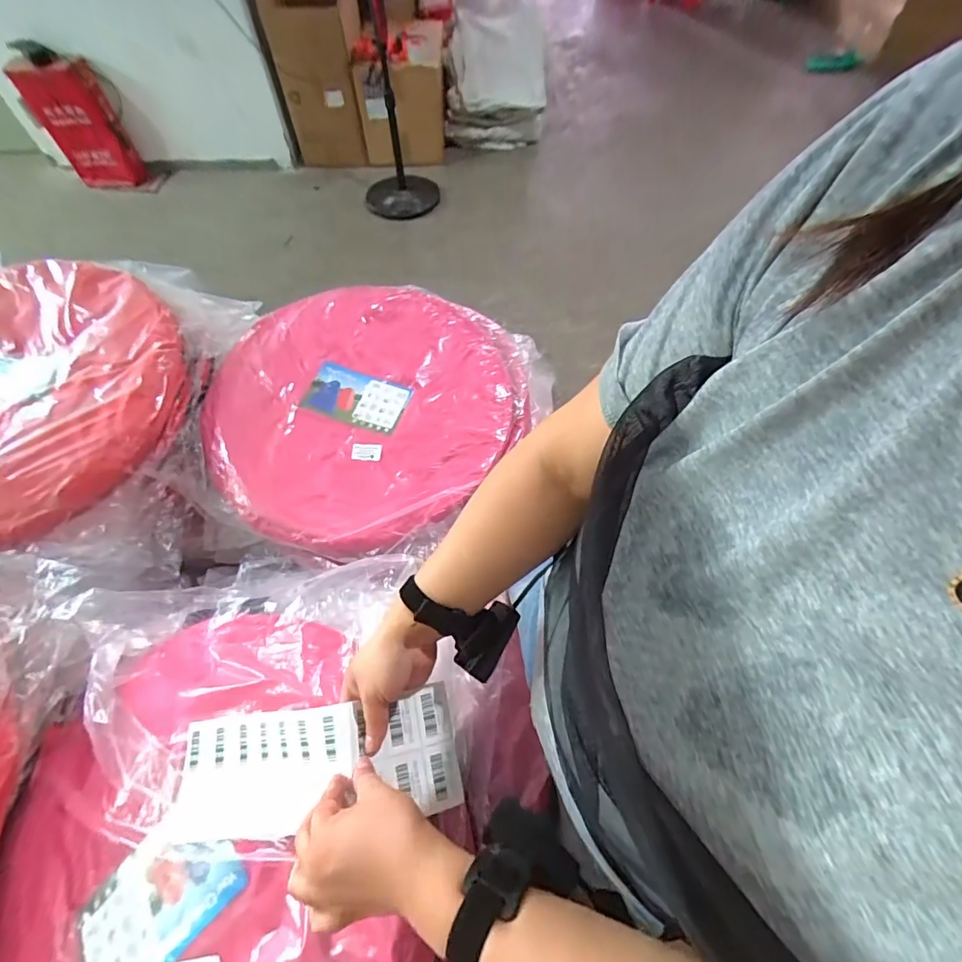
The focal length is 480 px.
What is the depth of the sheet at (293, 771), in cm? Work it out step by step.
Edges: (167, 814), (460, 769)
Actual size ≈ 27.6 cm
Apparent size = √((460 − 167)² + (814 − 769)²) = 296 px
Distance from the camera = focal length × actual size ÷ apparent size = 480 × 27.6 ÷ 296 = 44.8 cm
